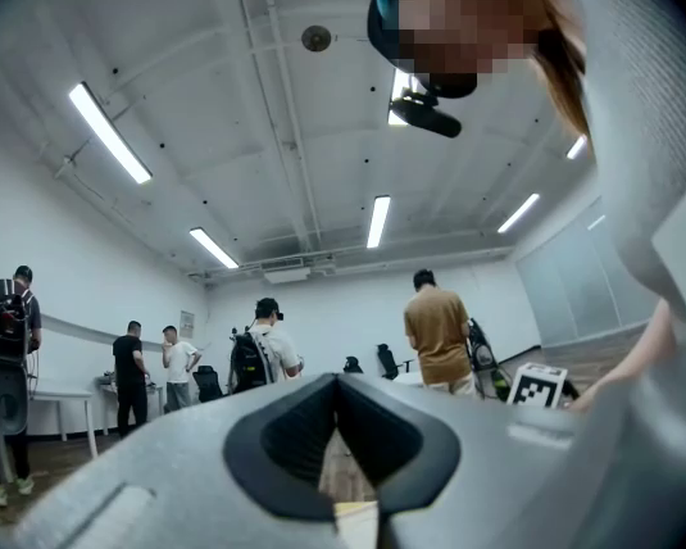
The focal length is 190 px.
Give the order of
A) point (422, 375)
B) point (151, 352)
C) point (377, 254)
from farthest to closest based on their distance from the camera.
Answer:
point (377, 254)
point (151, 352)
point (422, 375)

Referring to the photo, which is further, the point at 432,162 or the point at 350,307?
the point at 350,307

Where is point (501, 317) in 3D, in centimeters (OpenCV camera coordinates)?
(367.4, 95.8, 375.0)

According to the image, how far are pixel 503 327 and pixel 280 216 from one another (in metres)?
5.189

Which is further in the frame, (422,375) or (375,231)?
(375,231)

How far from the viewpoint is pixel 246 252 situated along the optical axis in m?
3.540

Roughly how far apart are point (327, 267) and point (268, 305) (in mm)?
2281

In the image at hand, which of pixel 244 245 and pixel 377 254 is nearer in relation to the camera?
pixel 244 245

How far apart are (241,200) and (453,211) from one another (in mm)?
4156

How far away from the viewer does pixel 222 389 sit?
3002mm

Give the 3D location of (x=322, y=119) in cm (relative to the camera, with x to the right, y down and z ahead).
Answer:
(-20.2, -176.1, 185.4)

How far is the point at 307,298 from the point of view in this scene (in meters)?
3.811

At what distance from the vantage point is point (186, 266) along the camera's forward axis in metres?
3.029

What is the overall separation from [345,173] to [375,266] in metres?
1.839

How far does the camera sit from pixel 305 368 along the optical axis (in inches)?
129.85

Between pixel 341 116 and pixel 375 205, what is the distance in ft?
3.723

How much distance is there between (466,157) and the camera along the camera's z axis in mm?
2504

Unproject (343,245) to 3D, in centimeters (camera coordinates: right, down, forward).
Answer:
(0.4, -60.6, 401.1)

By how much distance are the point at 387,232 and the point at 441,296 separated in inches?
126.47

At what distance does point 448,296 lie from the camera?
1.209 metres

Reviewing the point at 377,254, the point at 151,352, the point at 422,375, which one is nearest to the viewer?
the point at 422,375

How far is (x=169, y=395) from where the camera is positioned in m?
1.736

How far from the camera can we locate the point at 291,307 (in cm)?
373.2
